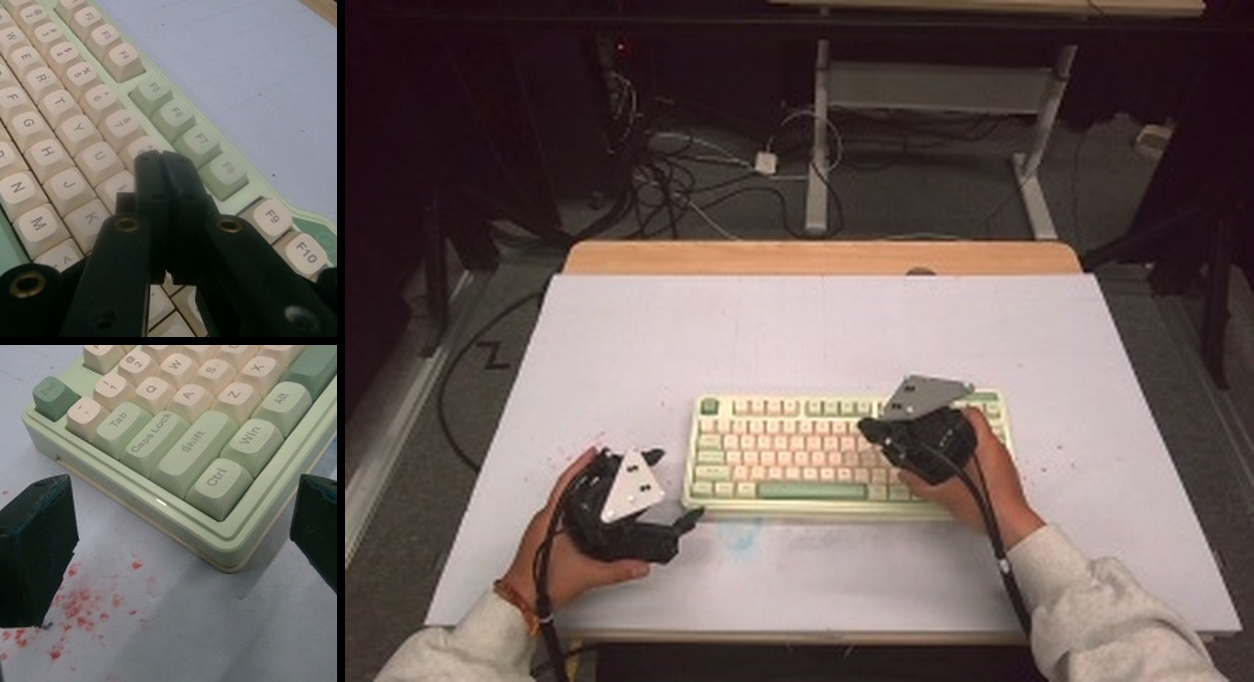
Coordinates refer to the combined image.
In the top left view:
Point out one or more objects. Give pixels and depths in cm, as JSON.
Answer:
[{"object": "cream keys", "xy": [49, 151], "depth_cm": 13.4}]

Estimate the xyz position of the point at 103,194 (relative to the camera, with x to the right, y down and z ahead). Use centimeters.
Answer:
(-2.9, 1.1, 13.2)

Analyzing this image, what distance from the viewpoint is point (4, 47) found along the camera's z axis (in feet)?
0.528

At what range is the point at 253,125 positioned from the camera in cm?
22.1

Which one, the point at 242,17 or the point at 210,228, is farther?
the point at 242,17

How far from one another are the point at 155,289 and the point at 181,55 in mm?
187

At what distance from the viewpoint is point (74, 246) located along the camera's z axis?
119mm

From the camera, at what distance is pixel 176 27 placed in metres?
0.261

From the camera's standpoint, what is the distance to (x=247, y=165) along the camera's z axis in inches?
6.30

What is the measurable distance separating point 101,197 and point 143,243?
7.1 cm

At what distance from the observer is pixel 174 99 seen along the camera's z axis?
6.29 inches

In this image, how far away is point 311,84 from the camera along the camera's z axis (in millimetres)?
263

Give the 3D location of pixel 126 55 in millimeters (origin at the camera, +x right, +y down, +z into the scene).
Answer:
(-23, -63, 169)

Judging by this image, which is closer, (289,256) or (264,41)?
(289,256)

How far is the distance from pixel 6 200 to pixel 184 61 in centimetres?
17.4

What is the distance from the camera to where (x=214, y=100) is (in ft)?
0.737

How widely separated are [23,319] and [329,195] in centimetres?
20.0

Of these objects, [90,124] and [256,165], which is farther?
[256,165]
